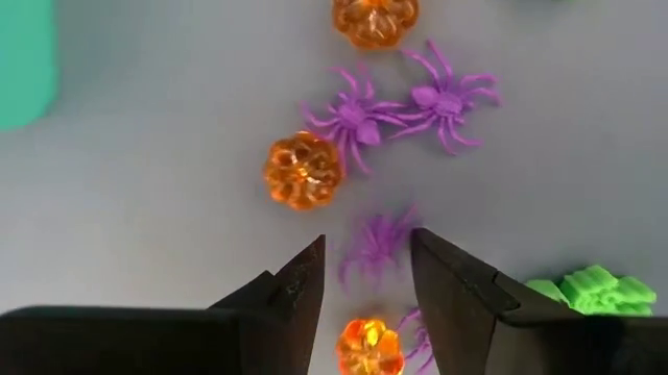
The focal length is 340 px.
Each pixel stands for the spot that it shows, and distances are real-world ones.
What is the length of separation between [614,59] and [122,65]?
0.135 meters

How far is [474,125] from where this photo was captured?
9.3cm

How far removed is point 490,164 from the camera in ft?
0.313

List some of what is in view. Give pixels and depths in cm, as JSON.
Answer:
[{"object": "purple spider", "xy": [378, 241], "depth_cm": 10.5}]

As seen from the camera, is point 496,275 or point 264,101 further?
point 264,101

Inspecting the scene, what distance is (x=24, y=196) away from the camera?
115 millimetres

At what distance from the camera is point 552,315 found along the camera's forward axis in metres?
0.058

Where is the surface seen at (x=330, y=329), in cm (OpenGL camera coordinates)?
(-0.2, -4.8, -11.7)

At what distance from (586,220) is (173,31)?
130 millimetres

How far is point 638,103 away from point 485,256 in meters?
0.056

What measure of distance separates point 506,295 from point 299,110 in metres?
0.069

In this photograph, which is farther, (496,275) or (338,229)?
(338,229)

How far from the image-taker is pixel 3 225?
0.120 metres

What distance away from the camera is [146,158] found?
0.349 feet

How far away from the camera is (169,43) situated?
96mm

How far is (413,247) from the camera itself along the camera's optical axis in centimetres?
10.4

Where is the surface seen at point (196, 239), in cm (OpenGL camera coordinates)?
(-4.7, -1.6, -11.2)

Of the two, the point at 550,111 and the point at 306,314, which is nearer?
the point at 306,314
